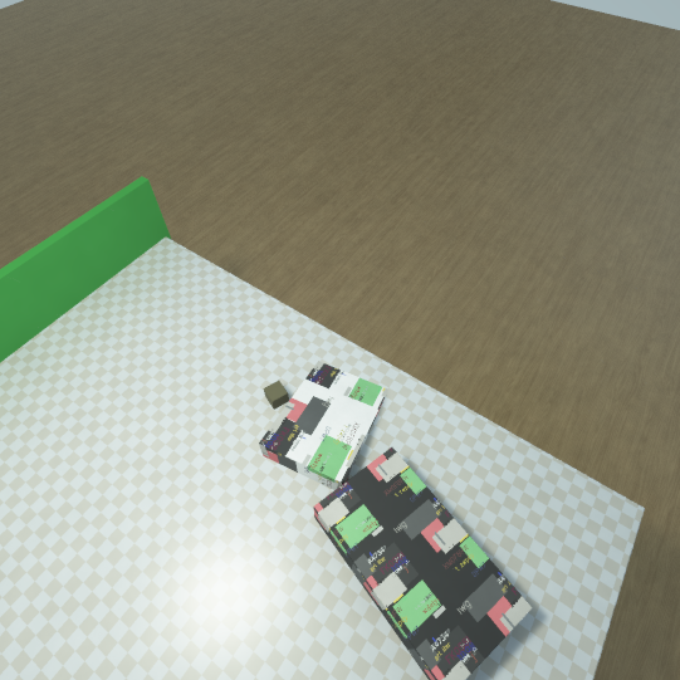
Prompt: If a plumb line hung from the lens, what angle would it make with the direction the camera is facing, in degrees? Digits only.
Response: 35

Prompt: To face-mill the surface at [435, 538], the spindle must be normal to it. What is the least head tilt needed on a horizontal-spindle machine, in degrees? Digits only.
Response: 90

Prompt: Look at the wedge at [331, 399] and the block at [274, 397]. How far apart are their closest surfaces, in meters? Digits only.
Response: 0.009

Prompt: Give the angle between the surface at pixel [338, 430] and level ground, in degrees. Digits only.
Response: 15

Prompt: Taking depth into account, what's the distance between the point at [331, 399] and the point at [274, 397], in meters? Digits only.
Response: 0.096

